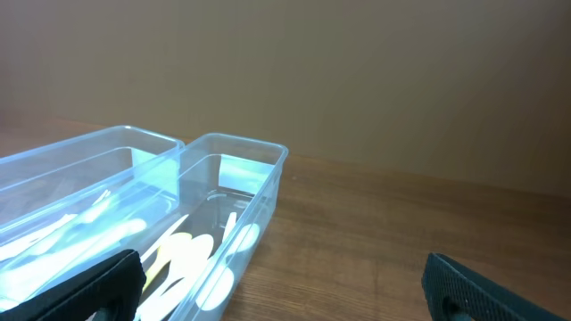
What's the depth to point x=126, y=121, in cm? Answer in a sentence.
Measured from the camera, point x=126, y=121 is 67.8 centimetres away.
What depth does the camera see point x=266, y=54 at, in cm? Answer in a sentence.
Point x=266, y=54 appears at a camera distance of 55.8 centimetres.
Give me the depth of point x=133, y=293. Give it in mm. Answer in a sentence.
The estimated depth of point x=133, y=293 from the camera is 89 millimetres.
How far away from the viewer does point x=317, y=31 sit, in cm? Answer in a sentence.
Point x=317, y=31 appears at a camera distance of 52.4 centimetres.
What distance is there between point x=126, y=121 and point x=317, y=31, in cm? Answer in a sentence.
Between point x=126, y=121 and point x=317, y=31, the distance is 48.0 centimetres.
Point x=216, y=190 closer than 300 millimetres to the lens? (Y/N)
N
